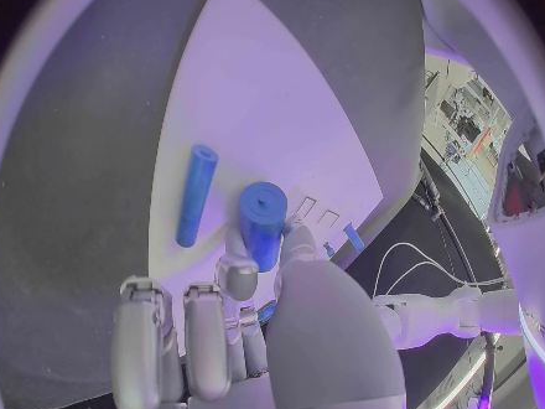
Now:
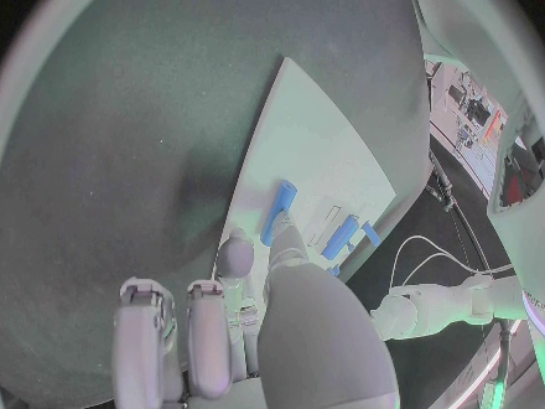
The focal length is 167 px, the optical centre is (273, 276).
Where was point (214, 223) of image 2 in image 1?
[140, 212]
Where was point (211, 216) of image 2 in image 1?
[132, 202]
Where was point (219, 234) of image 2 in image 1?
[150, 227]
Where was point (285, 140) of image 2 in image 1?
[230, 96]
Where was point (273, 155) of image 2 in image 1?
[212, 116]
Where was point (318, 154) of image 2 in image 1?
[284, 123]
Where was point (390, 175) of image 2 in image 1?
[379, 172]
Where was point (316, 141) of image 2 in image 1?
[280, 104]
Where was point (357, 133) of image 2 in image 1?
[340, 106]
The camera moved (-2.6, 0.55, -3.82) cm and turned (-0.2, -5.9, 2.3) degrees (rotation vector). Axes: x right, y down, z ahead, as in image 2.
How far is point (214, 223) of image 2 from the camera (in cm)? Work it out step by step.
Same point in image 1: (140, 212)
Lens distortion: too large to triangulate
Estimated depth ≈ 12.3 cm
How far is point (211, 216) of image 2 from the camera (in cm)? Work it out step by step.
Same point in image 1: (132, 202)
Lens distortion: too large to triangulate
Estimated depth ≈ 11.6 cm
